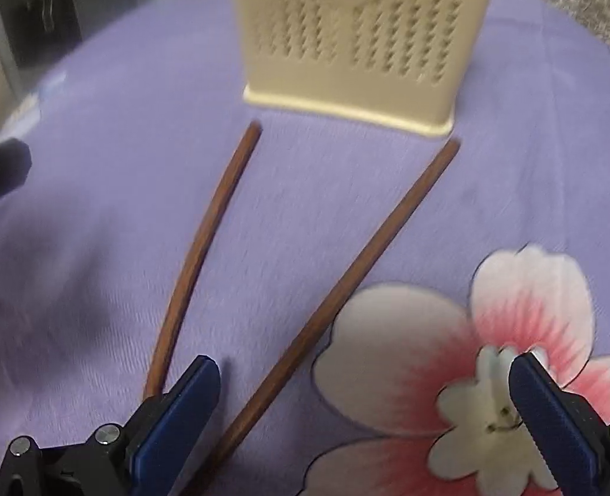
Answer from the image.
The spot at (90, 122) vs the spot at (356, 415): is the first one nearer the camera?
no

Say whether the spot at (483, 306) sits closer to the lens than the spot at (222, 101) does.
yes

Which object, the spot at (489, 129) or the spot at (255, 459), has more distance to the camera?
the spot at (489, 129)

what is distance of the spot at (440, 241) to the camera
152 mm

